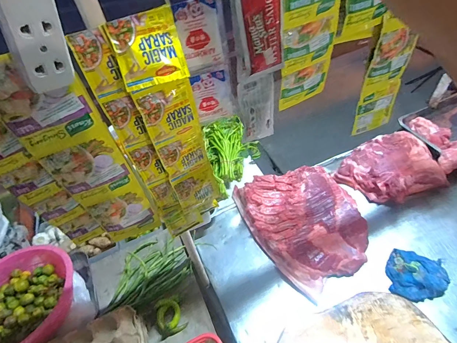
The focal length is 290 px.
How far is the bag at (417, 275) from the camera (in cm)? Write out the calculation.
Edges: (385, 267), (447, 289)
Physical size: about 18.1 cm
Size in the image = sqrt((447 - 385)^2 + (289 - 267)^2) = 66 px
Distance from the camera = focal length * physical size / size in the image = 290 * 18.1 / 66 = 79.5 cm
